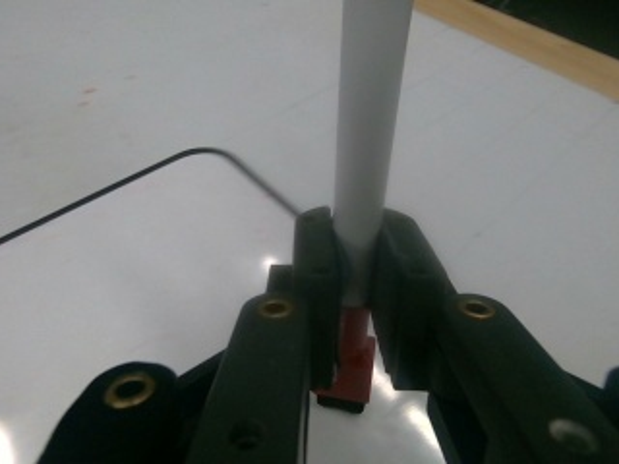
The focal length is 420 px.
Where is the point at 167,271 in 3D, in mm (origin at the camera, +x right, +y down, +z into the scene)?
(-53, 15, 157)

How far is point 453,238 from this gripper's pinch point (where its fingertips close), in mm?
81

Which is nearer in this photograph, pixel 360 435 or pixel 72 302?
pixel 360 435

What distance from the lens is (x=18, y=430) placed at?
0.12 m

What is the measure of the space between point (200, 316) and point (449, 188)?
12.4 cm

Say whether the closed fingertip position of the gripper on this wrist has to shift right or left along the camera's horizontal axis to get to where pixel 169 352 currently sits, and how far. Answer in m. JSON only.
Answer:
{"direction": "left", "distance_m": 0.056}

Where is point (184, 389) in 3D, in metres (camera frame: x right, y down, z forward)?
(-0.019, 0.024, 0.065)

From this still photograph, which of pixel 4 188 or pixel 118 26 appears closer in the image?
pixel 4 188

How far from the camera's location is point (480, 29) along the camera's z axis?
1.081 ft

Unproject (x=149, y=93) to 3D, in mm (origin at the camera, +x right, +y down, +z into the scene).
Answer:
(-89, -77, 236)

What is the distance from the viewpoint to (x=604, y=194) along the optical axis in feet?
0.64

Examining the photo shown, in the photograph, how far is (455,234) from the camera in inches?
6.95

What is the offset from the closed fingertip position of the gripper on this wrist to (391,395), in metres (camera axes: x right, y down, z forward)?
(0.012, 0.039, 0.005)

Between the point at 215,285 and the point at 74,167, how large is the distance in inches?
3.92

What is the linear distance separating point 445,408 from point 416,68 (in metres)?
0.24

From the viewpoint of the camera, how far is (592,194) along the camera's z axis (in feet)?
0.64

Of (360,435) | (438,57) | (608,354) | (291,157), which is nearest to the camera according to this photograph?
(360,435)

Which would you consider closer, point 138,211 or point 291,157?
point 138,211

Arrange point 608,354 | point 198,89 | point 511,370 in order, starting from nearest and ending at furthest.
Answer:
point 511,370 → point 608,354 → point 198,89

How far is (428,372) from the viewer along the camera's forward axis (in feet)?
0.26

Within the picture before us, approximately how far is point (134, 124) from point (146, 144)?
0.02 meters

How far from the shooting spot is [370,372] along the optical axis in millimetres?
110

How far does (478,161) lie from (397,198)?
0.05 metres

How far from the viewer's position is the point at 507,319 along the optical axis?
0.07m

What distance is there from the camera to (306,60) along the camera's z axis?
0.26 metres

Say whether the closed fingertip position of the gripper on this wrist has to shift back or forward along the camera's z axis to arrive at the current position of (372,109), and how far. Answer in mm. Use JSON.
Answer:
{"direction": "back", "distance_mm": 36}

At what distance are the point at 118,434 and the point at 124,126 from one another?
19.6 cm
